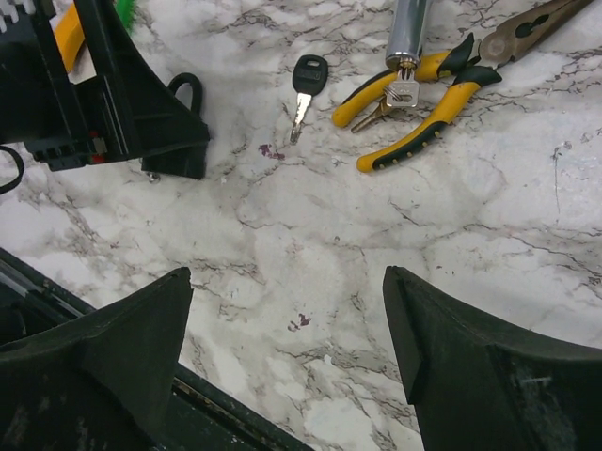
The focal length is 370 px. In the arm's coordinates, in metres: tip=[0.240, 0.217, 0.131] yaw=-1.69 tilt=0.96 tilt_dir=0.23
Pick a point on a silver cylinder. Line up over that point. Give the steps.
Silver cylinder: pixel (406, 32)
Spot straight below the gripper: (373, 257)
Error right in the image: about 0.034 m
Error up in the image: about 0.131 m
Image right, in the arm's axes = (cos(yaw), sin(yaw)) = (cos(-1.69), sin(-1.69)) = (-0.119, -0.993)
Image up, in the arm's axes = (-sin(yaw), cos(yaw)) = (0.993, -0.119)
Move = error right * image right + error up * image up = 0.034 * (-0.119, -0.993) + 0.131 * (0.993, -0.119) = (0.126, -0.049) m
Goal = tip + move = (0.240, 0.217) + (0.126, -0.049) = (0.366, 0.168) m
Distance to move = sqrt(0.126^2 + (-0.049)^2) = 0.135 m
Lined up before moving (within 0.02 m)? 0.135 >= 0.02, so no
